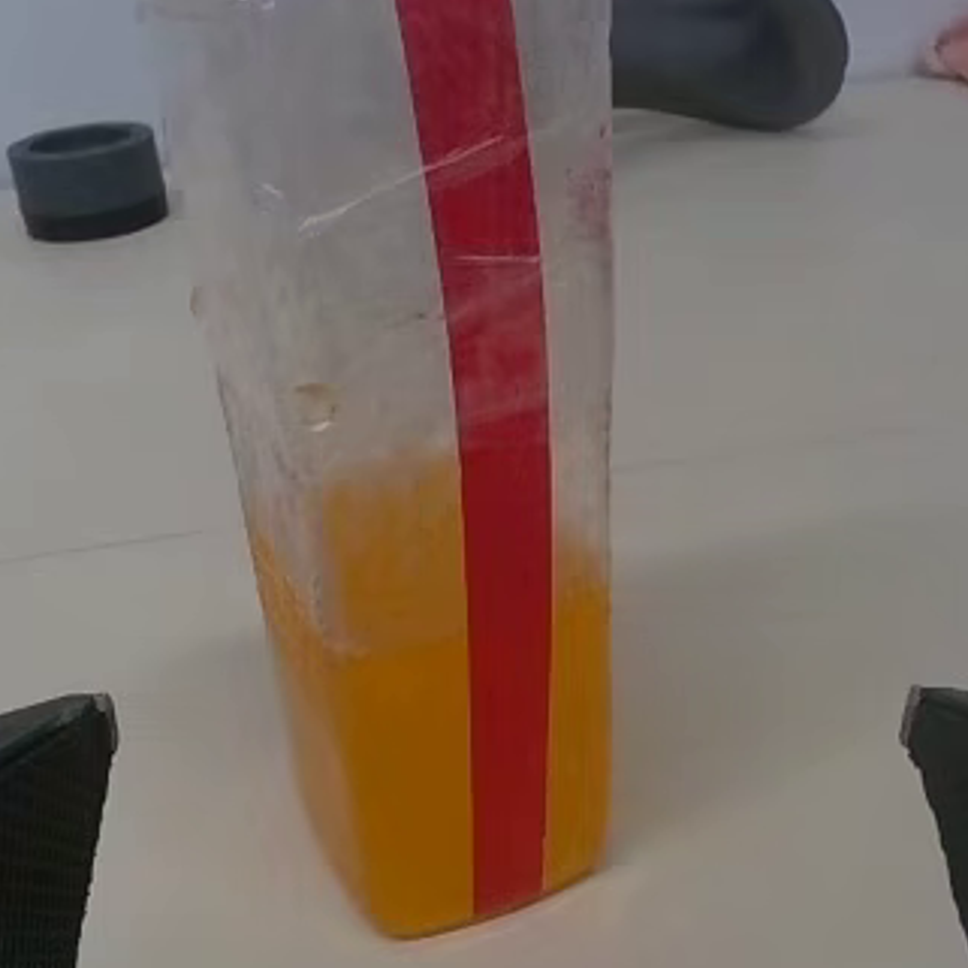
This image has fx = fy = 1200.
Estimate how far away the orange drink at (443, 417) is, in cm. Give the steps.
Actual size ~ 5.1 cm
Endpoints: (225, 419), (611, 416)
Apparent size = sqrt((611 - 225)**2 + (419 - 416)**2) = 386 px
Depth = focal length * actual size / apparent size = 1200 * 5.1 / 386 = 15.9 cm
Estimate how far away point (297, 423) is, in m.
0.14
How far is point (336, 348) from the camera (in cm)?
13.6
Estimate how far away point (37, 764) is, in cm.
8.4
